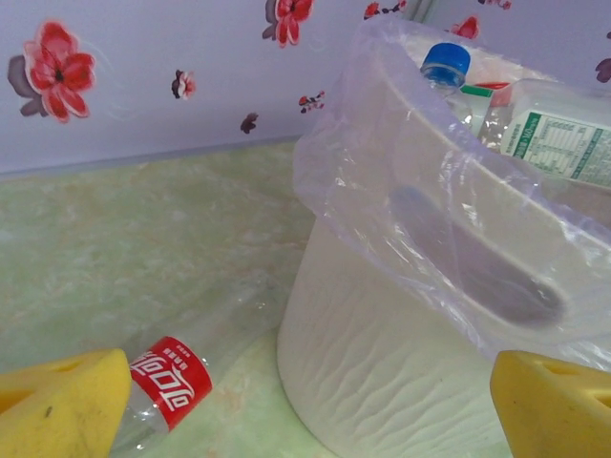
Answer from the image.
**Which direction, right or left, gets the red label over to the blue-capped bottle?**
right

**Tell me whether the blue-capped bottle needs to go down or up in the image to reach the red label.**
down

